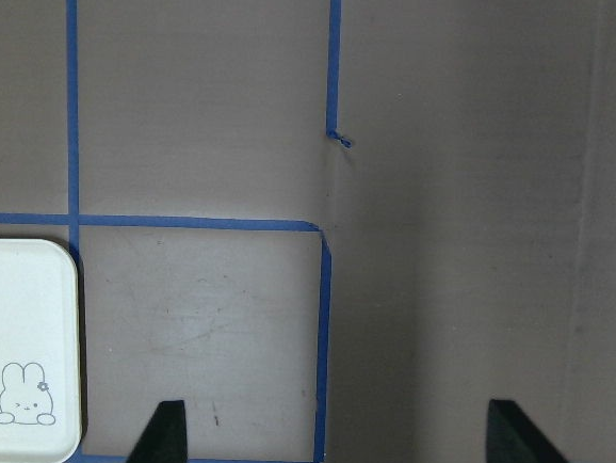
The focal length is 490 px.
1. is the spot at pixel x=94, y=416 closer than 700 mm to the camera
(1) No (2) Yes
(2) Yes
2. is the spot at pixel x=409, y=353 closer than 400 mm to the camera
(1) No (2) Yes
(1) No
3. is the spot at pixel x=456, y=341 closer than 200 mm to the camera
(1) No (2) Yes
(1) No
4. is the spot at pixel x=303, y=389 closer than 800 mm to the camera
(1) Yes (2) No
(1) Yes
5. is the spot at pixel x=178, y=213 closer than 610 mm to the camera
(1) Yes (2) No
(1) Yes
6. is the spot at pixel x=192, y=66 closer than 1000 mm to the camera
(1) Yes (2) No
(1) Yes
